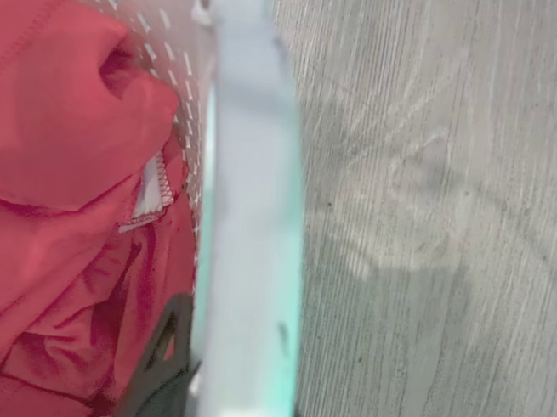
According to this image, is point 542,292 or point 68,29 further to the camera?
point 542,292

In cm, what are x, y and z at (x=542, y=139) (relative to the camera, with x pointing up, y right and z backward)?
(3.2, 12.2, -22.3)

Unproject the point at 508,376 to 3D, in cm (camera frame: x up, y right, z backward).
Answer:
(-8.3, 11.1, -22.2)

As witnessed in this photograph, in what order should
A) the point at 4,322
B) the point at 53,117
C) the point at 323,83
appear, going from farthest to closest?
the point at 323,83 > the point at 4,322 > the point at 53,117

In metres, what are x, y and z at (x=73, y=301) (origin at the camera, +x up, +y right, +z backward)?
(-0.034, -0.076, -0.144)

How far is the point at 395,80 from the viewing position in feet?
0.714

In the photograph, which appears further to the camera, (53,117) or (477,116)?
(477,116)

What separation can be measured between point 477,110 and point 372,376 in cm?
13.8

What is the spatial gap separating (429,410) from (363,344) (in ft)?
0.154

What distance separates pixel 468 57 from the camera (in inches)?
8.66

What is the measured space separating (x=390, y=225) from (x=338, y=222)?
0.081ft

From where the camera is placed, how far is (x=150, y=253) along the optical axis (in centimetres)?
16.1

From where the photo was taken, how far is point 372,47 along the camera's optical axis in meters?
0.217

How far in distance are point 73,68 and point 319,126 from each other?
0.422 ft

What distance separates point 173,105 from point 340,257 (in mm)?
119

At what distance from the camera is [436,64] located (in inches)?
8.62

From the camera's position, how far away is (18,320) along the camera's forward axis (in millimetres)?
134

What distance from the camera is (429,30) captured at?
21.9 cm

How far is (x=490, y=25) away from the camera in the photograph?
0.221 metres

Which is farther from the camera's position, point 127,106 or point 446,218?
point 446,218

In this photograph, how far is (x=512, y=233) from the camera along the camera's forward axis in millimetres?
222

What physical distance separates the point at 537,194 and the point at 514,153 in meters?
0.022

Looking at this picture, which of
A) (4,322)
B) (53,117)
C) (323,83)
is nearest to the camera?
(53,117)
